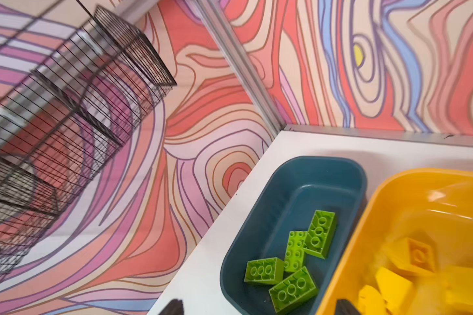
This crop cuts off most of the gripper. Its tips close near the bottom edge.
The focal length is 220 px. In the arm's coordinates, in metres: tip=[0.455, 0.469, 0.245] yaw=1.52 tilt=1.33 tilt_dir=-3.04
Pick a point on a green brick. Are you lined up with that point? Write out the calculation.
Green brick: at (295, 289)
Where the gripper would land if it went straight down: below the image
Gap right in the image ≈ -0.058 m
Gap up in the image ≈ 0.094 m
Image right, in the arm's axes = (cos(yaw), sin(yaw)) = (cos(1.52), sin(1.52)) = (0.051, 0.999)
Image up, in the arm's axes = (-sin(yaw), cos(yaw)) = (-0.999, 0.051)
Move = gap right · image right + gap up · image up = -0.058 · (0.051, 0.999) + 0.094 · (-0.999, 0.051) = (-0.097, -0.053) m
Target = tip + move = (0.455, 0.469) + (-0.097, -0.053) = (0.358, 0.416) m
Distance to move = √((-0.097)² + (-0.053)²) = 0.111 m
Lined up (within 0.02 m)? 0.111 ≥ 0.02, so no
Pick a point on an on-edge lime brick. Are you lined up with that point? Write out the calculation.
On-edge lime brick: at (265, 270)
Where the gripper would land if it went straight down: below the image
Gap right in the image ≈ -0.100 m
Gap up in the image ≈ 0.129 m
Image right, in the arm's axes = (cos(yaw), sin(yaw)) = (cos(1.52), sin(1.52)) = (0.051, 0.999)
Image up, in the arm's axes = (-sin(yaw), cos(yaw)) = (-0.999, 0.051)
Move = gap right · image right + gap up · image up = -0.100 · (0.051, 0.999) + 0.129 · (-0.999, 0.051) = (-0.134, -0.093) m
Target = tip + move = (0.455, 0.469) + (-0.134, -0.093) = (0.321, 0.376) m
Distance to move = √((-0.134)² + (-0.093)²) = 0.163 m
Lined up (within 0.02 m)? 0.163 ≥ 0.02, so no
